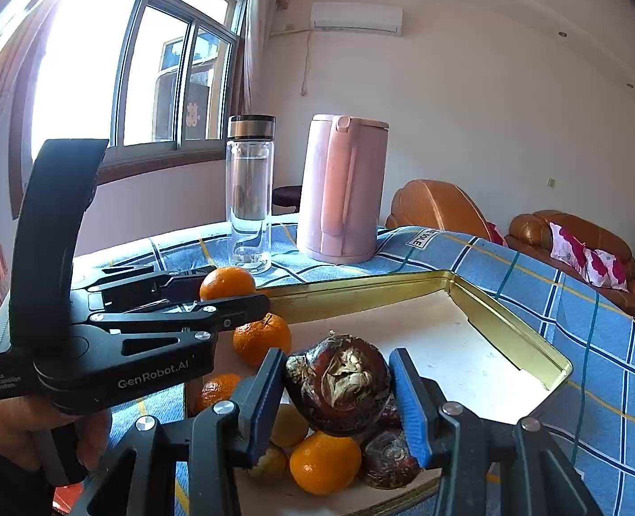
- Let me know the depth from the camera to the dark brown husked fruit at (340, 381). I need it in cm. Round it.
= 9
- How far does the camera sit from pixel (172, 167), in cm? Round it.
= 135
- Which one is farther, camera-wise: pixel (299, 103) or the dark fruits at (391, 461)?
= pixel (299, 103)
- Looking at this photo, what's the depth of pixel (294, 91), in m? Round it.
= 2.18
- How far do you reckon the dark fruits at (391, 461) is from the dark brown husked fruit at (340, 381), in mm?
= 72
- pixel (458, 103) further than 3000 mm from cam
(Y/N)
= N
